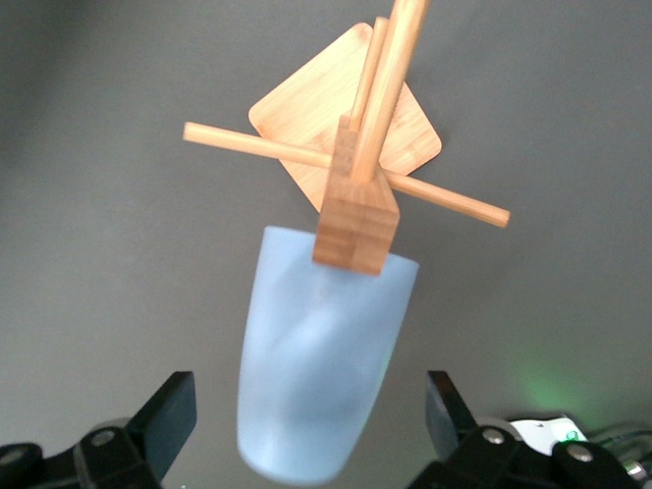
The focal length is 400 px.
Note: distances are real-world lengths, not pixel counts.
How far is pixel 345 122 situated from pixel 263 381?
0.26 m

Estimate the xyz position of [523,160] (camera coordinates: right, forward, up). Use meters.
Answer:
(0.228, 0.461, 0.101)

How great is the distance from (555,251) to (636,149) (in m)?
0.14

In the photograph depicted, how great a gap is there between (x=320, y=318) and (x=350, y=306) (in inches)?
0.54

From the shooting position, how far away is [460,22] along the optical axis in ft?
1.35

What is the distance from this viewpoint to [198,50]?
0.43 meters

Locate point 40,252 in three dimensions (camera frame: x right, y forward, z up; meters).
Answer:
(-0.387, 0.523, -0.008)

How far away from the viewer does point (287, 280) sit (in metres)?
0.17

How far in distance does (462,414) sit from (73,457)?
0.11 m

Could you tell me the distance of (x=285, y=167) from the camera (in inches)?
18.37

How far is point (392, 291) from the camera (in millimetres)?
171

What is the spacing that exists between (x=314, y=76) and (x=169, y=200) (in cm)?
23.2

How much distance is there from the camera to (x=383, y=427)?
0.62 metres

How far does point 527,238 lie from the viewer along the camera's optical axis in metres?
0.49

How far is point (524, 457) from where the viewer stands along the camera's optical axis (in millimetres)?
101

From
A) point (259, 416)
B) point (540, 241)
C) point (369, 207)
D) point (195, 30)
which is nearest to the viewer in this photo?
point (369, 207)

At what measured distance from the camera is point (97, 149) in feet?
1.54

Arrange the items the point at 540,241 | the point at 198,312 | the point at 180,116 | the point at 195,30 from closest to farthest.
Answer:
the point at 195,30 < the point at 180,116 < the point at 540,241 < the point at 198,312

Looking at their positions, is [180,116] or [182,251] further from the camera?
[182,251]

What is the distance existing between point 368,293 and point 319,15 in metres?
0.36

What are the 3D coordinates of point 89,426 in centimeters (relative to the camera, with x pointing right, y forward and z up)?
(-39.0, 63.5, -29.3)

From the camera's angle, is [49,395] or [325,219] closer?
[325,219]

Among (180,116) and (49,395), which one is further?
(49,395)
